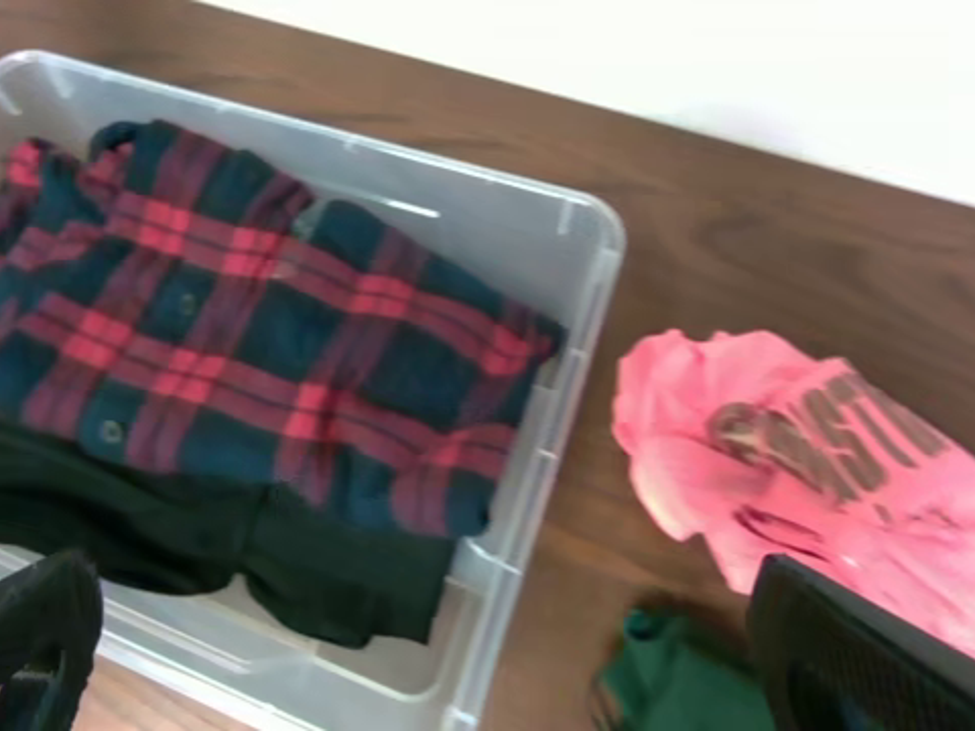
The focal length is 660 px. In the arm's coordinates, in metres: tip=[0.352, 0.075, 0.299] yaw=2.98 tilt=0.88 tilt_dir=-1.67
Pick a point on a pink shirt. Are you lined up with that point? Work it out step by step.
Pink shirt: pixel (815, 478)
Spot straight below the gripper: (460, 662)
Error right in the picture ≈ 0.190 m
Error up in the picture ≈ 0.090 m
Picture right, in the arm's axes = (cos(yaw), sin(yaw)) = (cos(2.98), sin(2.98)) = (-0.987, 0.161)
Picture up, in the arm's axes = (-sin(yaw), cos(yaw)) = (-0.161, -0.987)
Move = error right · picture right + error up · picture up = 0.190 · (-0.987, 0.161) + 0.090 · (-0.161, -0.987) = (-0.202, -0.058) m
Goal = tip + move = (0.352, 0.075) + (-0.202, -0.058) = (0.150, 0.017) m
Length of the move = √((-0.202)² + (-0.058)²) = 0.210 m
Lined up (within 0.02 m)? 0.210 ≥ 0.02, so no
